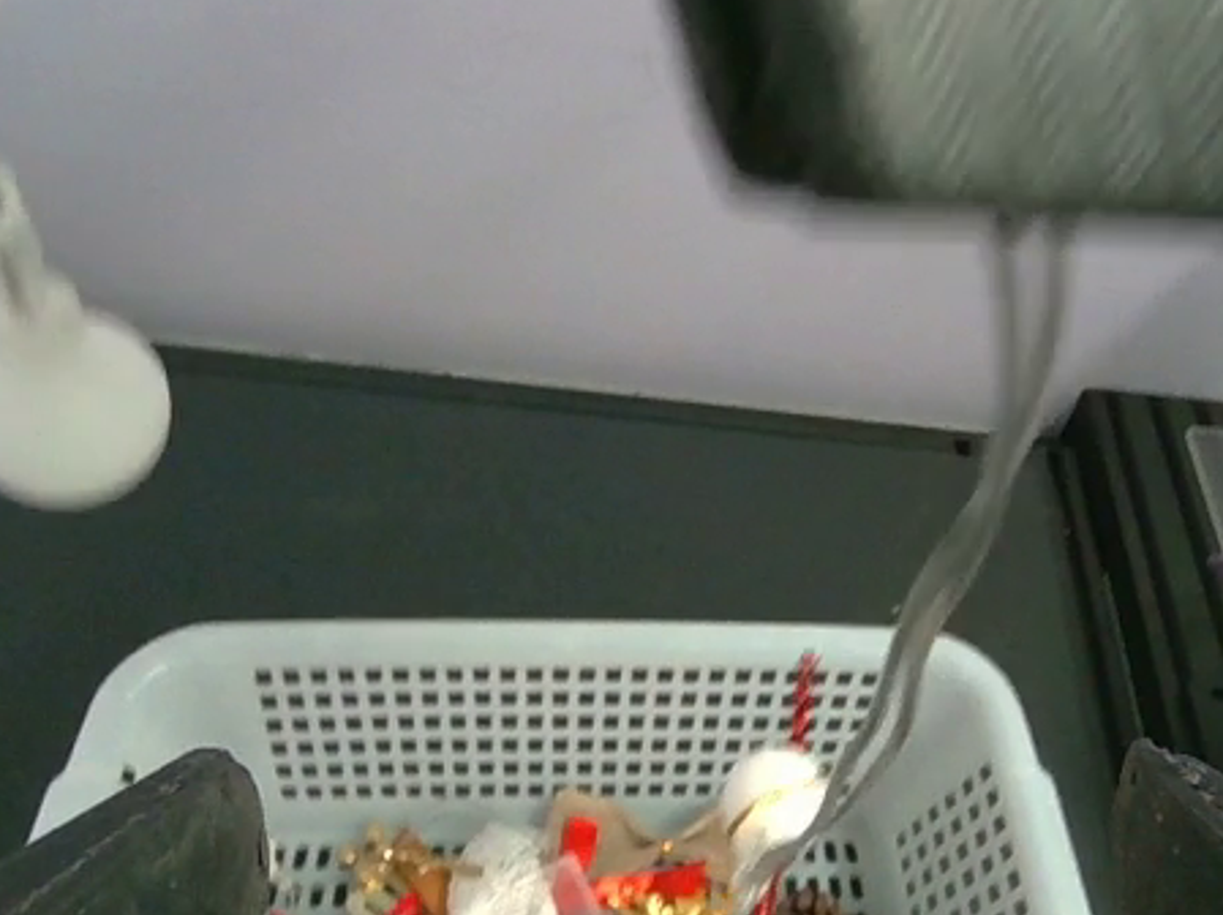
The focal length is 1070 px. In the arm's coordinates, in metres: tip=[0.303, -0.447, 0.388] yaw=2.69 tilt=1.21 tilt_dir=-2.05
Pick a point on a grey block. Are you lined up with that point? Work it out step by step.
Grey block: at (984, 1)
Where the gripper would land if lowered vertically: (693, 812)
Gap right in the picture ≈ 0.003 m
Gap up in the picture ≈ -0.007 m, after correcting for the viewing angle (in raw pixels, the point is above the landing spot)
Picture right, in the arm's axes = (cos(yaw), sin(yaw)) = (cos(2.69), sin(2.69)) = (-0.900, 0.436)
Picture up, in the arm's axes = (-sin(yaw), cos(yaw)) = (-0.436, -0.900)
Move = gap right × picture right + gap up × picture up = 0.003 × (-0.900, 0.436) + (-0.007) × (-0.436, -0.900) = (0.000, 0.008) m
Target = tip + move = (0.303, -0.447) + (0.000, 0.008) = (0.303, -0.439) m
Length of the move = √(0.000² + 0.008²) = 0.008 m
Lined up (within 0.02 m)? 0.008 < 0.02, so yes
